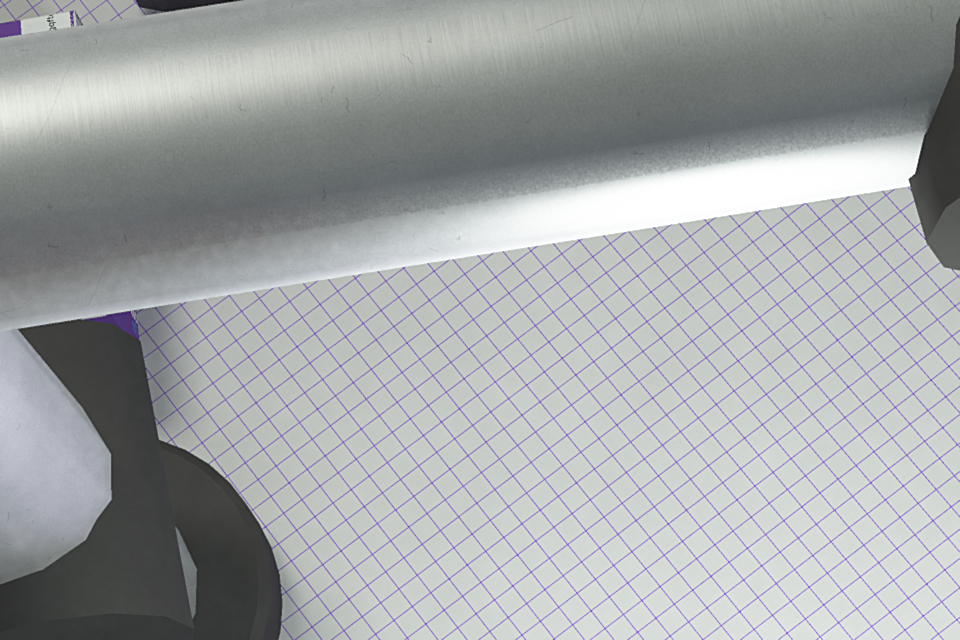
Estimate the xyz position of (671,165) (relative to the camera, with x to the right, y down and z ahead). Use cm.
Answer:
(5.2, -4.2, 84.1)

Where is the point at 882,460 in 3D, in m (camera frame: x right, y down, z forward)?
(0.163, 0.057, 1.250)

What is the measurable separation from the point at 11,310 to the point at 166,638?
292 mm

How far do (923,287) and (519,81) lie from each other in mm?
478

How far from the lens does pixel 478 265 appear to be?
1300 mm

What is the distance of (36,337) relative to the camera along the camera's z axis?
1.105 m

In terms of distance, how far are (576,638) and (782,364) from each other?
142 millimetres

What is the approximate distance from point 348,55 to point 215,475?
44.1 cm

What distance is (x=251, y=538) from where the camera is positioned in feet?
4.048

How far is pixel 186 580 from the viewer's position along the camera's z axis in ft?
3.975

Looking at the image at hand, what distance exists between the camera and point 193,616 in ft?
4.019

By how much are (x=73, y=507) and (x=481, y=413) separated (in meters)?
0.262

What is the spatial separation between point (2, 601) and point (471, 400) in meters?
0.275

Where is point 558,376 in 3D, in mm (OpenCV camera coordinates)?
(32, 23, 1279)

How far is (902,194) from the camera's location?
4.226 ft

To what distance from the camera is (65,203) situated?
2.706ft

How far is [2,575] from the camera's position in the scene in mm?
1061

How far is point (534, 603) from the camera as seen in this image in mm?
1247

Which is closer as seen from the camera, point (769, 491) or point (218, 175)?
point (218, 175)

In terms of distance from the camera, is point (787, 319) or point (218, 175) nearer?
point (218, 175)

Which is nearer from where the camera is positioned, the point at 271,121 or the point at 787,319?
the point at 271,121
